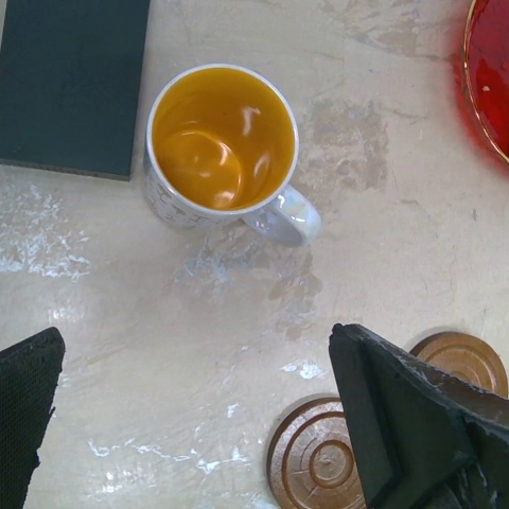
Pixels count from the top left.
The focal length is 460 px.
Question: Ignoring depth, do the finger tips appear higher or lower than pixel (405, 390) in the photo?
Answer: higher

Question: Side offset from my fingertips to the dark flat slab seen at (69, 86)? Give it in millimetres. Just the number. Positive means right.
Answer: -108

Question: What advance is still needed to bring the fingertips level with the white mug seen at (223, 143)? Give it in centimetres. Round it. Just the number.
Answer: 23

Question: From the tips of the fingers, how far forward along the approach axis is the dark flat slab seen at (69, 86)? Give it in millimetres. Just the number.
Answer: 234

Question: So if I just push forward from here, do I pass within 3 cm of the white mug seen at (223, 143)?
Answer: no

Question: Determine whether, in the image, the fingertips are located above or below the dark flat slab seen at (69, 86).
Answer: below

